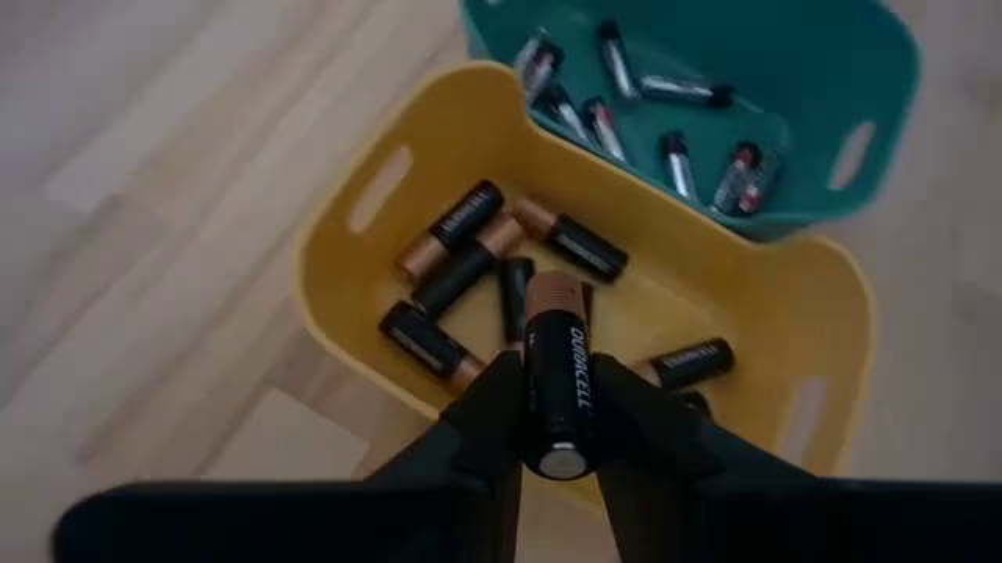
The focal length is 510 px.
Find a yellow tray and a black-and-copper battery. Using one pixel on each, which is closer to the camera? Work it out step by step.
Yellow tray: at (357, 221), depth ≈ 15.8 cm
Black-and-copper battery: at (559, 352), depth ≈ 9.7 cm
Compare the depths: 9.7 < 15.8
Closer: black-and-copper battery
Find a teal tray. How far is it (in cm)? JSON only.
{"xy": [854, 71], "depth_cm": 20.0}
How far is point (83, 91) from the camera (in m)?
0.21
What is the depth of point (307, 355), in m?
0.18
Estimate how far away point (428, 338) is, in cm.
17.5
